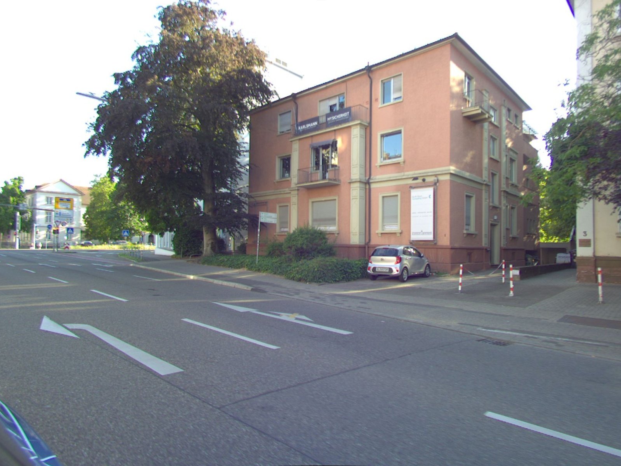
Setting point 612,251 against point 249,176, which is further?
point 249,176

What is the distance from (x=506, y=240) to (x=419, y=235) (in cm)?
862

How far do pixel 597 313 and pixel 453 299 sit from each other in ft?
11.6

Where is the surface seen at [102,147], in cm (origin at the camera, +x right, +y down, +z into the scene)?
(-1280, -511, 2428)

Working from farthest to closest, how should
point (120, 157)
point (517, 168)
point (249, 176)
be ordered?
point (249, 176)
point (517, 168)
point (120, 157)

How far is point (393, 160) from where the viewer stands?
833 inches

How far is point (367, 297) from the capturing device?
12.1 m

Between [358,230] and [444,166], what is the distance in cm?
569

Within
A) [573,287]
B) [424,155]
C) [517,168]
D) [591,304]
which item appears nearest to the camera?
[591,304]

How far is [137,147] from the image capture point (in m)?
22.2

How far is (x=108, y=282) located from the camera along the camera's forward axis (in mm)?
15171

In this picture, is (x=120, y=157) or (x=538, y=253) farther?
(x=538, y=253)

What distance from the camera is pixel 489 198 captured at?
74.0ft

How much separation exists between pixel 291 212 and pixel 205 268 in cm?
640

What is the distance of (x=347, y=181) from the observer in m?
22.4

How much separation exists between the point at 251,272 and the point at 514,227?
60.3 ft

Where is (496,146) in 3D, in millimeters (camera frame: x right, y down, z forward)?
(11593, -5210, 23711)

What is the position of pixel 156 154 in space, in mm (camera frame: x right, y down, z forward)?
(-8516, -4245, 21770)

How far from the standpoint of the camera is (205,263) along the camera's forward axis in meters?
25.5

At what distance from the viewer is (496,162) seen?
23524 millimetres

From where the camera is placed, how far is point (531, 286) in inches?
563

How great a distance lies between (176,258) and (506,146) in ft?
92.7

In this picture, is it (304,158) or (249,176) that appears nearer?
(304,158)
